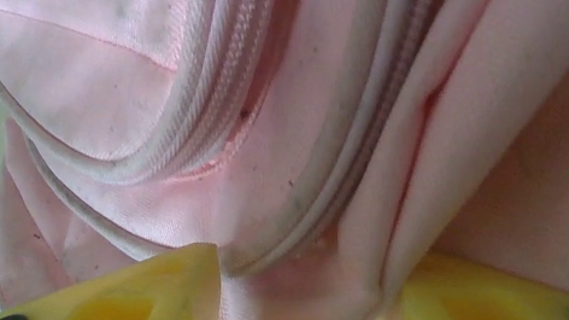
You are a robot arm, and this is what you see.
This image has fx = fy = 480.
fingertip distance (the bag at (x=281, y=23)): 4.7 cm
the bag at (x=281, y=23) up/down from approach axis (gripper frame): up 4.4 cm
